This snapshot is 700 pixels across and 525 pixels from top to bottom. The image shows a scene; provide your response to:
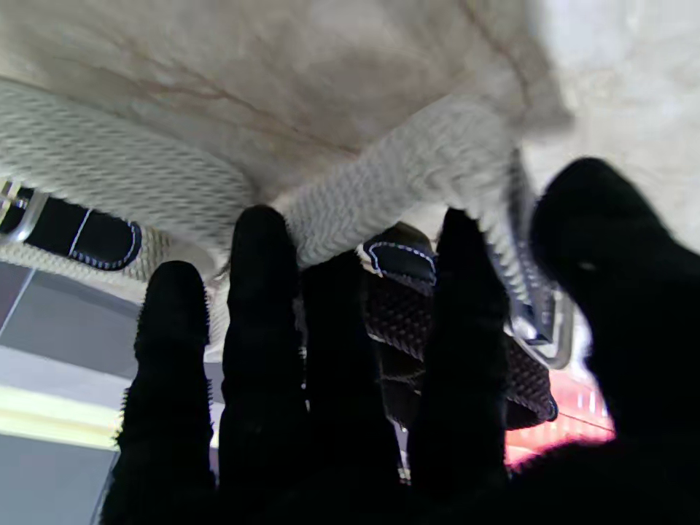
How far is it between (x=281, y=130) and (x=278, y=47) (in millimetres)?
31

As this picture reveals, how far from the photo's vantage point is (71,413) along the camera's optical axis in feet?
1.274

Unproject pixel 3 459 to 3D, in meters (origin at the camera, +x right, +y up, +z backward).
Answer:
(-0.310, -0.176, -0.339)

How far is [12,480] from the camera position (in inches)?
13.40

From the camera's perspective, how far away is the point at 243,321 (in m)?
0.094

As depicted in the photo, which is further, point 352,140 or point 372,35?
point 352,140

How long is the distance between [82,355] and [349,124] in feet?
1.401

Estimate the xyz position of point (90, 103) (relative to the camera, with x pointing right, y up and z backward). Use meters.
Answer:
(-0.087, 0.053, -0.128)

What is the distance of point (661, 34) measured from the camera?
8.0 cm

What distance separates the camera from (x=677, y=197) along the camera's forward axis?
119mm

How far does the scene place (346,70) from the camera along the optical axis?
10.2 centimetres

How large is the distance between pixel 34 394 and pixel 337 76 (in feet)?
1.434

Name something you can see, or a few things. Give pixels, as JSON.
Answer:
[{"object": "buckle", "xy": [540, 321]}]

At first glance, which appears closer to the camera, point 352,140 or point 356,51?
point 356,51

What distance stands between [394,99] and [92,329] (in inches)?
17.54

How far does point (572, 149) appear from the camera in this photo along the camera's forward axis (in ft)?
0.363

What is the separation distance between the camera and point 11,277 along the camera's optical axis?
1.225 ft

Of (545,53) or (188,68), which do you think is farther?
(188,68)
